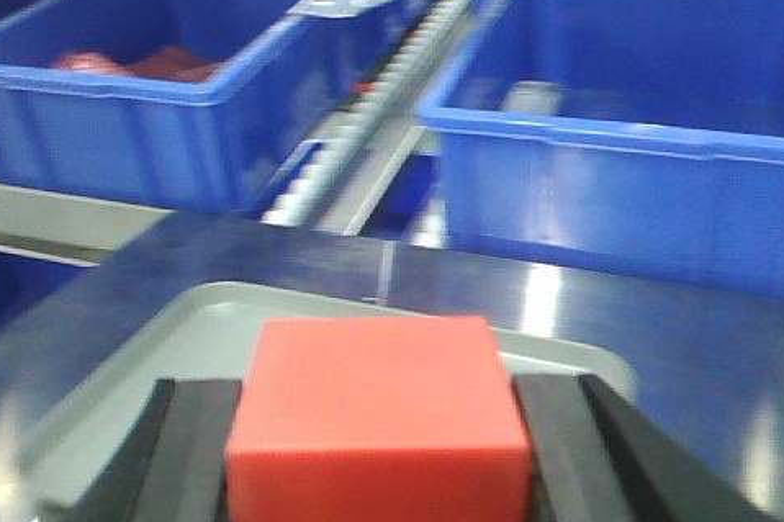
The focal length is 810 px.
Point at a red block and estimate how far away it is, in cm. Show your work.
Location: (378, 470)
Edge pixels: (226, 473), (532, 473)
Size in pixels = 532 - 226 = 306 px
True size ~ 3.5 cm
Distance = focal length * true size / size in pixels = 810 * 3.5 / 306 = 9.3 cm
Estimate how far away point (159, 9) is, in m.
1.225
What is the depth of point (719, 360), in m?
0.598
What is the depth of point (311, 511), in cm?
9.2
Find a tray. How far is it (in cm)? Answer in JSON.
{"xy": [120, 411], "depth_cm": 55.7}
